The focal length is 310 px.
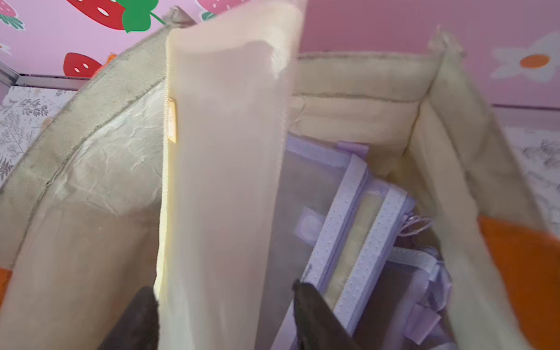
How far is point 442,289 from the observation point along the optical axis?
21.9 cm

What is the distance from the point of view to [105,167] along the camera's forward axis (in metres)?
0.240

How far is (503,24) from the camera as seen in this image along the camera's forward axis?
0.273m

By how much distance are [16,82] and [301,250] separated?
2.560ft

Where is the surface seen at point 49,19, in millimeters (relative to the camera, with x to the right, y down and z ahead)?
(-357, -223, 399)

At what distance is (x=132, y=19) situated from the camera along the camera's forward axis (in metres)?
0.360

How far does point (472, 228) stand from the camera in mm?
139

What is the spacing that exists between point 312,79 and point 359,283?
124 mm

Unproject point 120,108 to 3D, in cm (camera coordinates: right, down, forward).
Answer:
(-11.6, -4.4, 20.5)

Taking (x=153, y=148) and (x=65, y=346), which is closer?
(x=65, y=346)

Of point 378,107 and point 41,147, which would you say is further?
point 41,147

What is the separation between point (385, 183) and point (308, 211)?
0.162 ft

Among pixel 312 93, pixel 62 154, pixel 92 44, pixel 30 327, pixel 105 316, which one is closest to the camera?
pixel 312 93

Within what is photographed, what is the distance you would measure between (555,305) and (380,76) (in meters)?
0.082

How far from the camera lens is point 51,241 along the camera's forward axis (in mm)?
213

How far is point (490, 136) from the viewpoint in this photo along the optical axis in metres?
0.114

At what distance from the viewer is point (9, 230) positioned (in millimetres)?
194

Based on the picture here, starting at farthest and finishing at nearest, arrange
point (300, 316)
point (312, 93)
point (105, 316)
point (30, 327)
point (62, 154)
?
1. point (105, 316)
2. point (62, 154)
3. point (30, 327)
4. point (312, 93)
5. point (300, 316)

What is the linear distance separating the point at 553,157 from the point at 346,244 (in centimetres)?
24.2

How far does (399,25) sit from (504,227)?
0.227 m

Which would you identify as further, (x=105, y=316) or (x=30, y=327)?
(x=105, y=316)

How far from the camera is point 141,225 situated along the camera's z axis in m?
0.286

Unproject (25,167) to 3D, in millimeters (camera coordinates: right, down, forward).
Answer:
(-184, -4, 195)
